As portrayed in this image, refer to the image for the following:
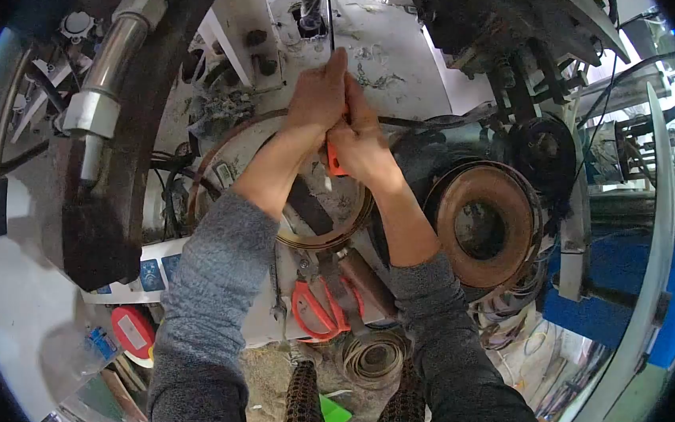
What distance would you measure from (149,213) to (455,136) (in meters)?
0.517

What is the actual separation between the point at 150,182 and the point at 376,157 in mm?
367

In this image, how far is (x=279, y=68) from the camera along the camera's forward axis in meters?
0.336

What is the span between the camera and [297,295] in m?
0.351

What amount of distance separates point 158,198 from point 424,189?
16.55 inches

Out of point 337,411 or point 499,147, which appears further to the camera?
point 337,411

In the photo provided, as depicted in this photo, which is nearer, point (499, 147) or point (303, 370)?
point (499, 147)

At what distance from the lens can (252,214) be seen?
196mm

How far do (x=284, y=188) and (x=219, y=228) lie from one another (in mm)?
69

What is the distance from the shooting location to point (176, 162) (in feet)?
0.986

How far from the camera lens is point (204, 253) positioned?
0.177 metres

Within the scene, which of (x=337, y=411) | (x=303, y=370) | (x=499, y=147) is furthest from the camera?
(x=337, y=411)

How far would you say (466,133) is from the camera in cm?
34.3

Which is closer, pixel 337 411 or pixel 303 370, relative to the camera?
pixel 303 370

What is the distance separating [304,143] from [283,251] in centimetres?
18.6

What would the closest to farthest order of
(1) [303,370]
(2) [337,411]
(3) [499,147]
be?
(3) [499,147] → (1) [303,370] → (2) [337,411]

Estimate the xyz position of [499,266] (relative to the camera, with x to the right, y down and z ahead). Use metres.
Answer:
(0.240, 0.084, 0.300)

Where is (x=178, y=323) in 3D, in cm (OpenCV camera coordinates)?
(-12.7, 9.1, 15.1)

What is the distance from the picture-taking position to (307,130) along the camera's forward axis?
0.223m

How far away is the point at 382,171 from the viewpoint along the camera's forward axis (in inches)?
9.79

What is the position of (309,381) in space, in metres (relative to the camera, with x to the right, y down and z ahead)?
(-0.095, 0.586, 0.689)

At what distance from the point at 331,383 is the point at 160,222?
1004 mm

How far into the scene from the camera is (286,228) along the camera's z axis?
0.346m
